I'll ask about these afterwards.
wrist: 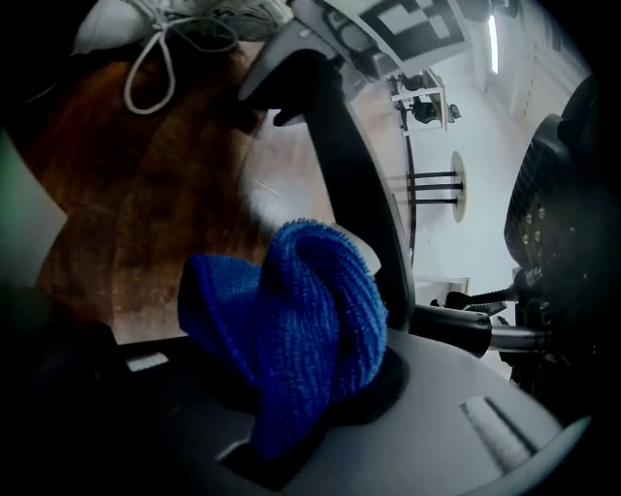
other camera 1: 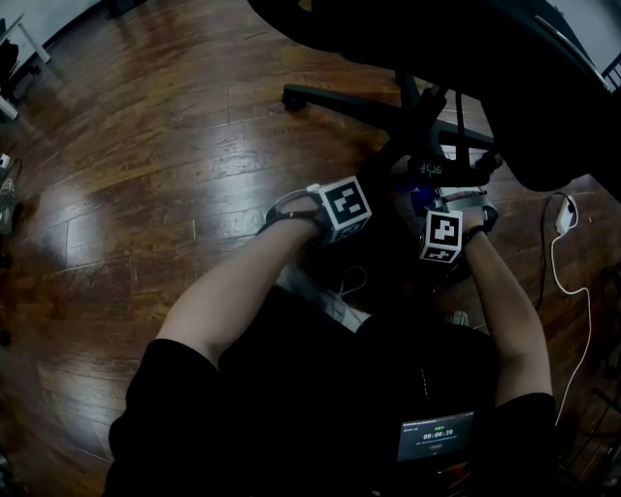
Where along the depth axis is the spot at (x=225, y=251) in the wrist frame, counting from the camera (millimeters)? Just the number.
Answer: 148
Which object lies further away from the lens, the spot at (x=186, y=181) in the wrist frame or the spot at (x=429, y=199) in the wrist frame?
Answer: spot at (x=429, y=199) in the wrist frame
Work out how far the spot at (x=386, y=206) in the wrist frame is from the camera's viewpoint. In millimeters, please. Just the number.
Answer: 101
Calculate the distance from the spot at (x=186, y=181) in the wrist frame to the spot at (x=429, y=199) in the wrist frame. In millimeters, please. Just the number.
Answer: 2636
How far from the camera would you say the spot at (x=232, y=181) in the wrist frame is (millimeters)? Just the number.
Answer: 148
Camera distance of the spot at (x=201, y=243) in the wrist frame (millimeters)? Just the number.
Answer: 128
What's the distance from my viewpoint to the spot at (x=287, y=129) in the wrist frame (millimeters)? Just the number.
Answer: 197
